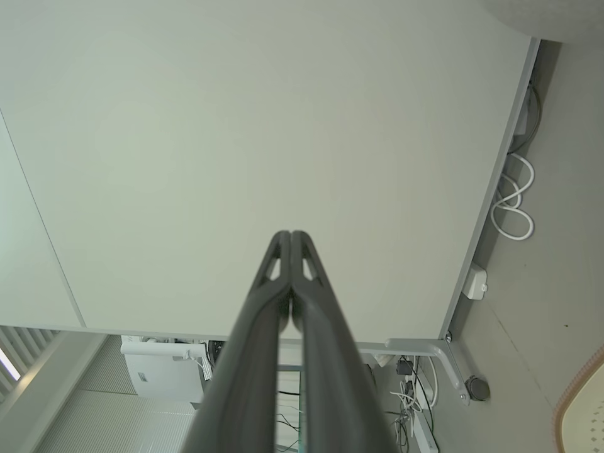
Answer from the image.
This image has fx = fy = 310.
> The spot at (138,99) further away than the spot at (443,357)?
no
> 200 mm: is the spot at (496,57) farther than that from the camera?
yes
> For my depth test, please say which of the spot at (464,430) and the spot at (314,135) is the farther object.
the spot at (464,430)
> Given 2000 mm, is the spot at (91,301) nearer the camera than that?
yes
> So how far is the spot at (496,57) from the spot at (443,357)? Use millimetres.
817 mm
> Along the viewing direction, how far away is the spot at (136,333)? Use millimetres.
1002 mm
